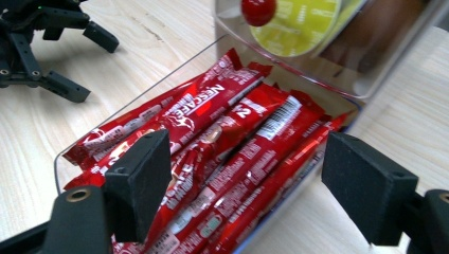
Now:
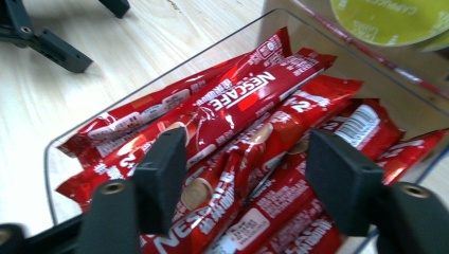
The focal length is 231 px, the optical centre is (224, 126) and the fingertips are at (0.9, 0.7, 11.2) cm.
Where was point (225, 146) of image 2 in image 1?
[189, 144]
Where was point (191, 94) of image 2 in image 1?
[162, 108]
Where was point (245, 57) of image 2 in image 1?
[202, 75]
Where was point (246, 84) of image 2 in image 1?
[202, 95]
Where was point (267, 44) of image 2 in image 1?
[219, 63]
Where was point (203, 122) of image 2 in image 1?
[169, 127]
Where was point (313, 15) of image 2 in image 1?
[241, 39]
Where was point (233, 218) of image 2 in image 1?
[192, 197]
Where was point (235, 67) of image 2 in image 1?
[195, 83]
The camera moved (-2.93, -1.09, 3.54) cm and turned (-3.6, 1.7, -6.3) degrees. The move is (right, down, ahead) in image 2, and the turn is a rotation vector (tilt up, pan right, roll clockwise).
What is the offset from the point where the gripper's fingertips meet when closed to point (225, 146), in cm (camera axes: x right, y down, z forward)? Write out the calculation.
Same point in image 1: (189, 144)
Lens distortion: small
Without the rotation = (189, 144) rotated by (3.6, -1.7, 6.3) degrees = (181, 125)
Shift in x = 181 - 225 = -44 px
Pixels from centre = 181 - 224 = -43 px
Depth = (focal length * move right - pixels from centre * move ahead) / shift = (231 * (-2.93) - (-43) * 3.54) / (-44) = (-676.83 - (-152.22)) / (-44) = -524.61 / (-44) = 11.9 cm
Right of the camera = (x - centre x) * depth / focal length = (225 - 224) * 11.9 / 231 = 0.1 cm
Down from the camera = (y - centre y) * depth / focal length = (146 - 126) * 11.9 / 231 = 1.0 cm
Offset = (right, down, depth) - fingertips = (0.1, 1.0, 11.9) - (0.9, 0.7, 11.2) = (-0.8, 0.3, 0.7) cm
Between the fingers? maybe
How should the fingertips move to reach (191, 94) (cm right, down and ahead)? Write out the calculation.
Same point in image 1: (162, 108)
Lens distortion: small
Without the rotation = (162, 108) rotated by (3.6, -1.7, 6.3) degrees = (157, 86)
Shift in x = 157 - 191 = -34 px
Pixels from centre = 157 - 224 = -67 px
Depth = (focal length * move right - pixels from centre * move ahead) / shift = (231 * (-2.93) - (-67) * 3.54) / (-34) = (-676.83 - (-237.18)) / (-34) = -439.65 / (-34) = 12.9 cm
Right of the camera = (x - centre x) * depth / focal length = (191 - 224) * 12.9 / 231 = -1.8 cm
Down from the camera = (y - centre y) * depth / focal length = (94 - 126) * 12.9 / 231 = -1.8 cm
Offset = (right, down, depth) - fingertips = (-1.8, -1.8, 12.9) - (0.9, 0.7, 11.2) = (-2.7, -2.5, 1.7) cm
Between the fingers? no
